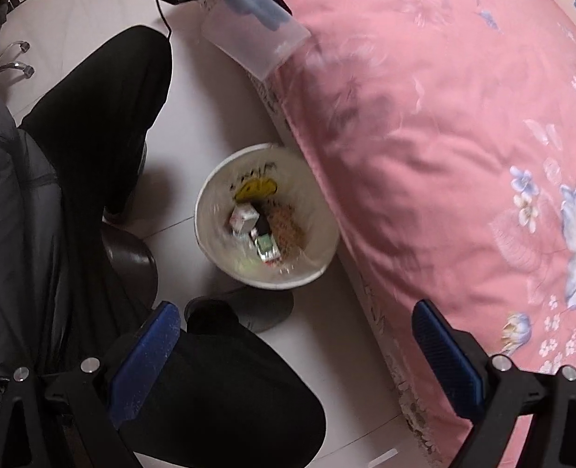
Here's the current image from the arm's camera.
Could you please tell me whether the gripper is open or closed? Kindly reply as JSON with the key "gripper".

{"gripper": "open"}

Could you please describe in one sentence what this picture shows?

Seen from above between the gripper's fingers, a round whitish container with several small items inside sits near a pink floral fabric, with a person in dark clothing on the left and a pale tiled floor below.

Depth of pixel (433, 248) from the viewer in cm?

25.3 centimeters

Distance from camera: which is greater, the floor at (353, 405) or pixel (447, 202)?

the floor at (353, 405)

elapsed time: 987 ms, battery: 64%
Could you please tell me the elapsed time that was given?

The elapsed time is 987 ms.

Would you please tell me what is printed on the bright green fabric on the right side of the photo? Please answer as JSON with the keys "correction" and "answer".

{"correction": "The fabric on the right is pink, not bright green.", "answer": "It has a floral print."}

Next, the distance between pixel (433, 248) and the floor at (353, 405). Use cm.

62.6 centimeters

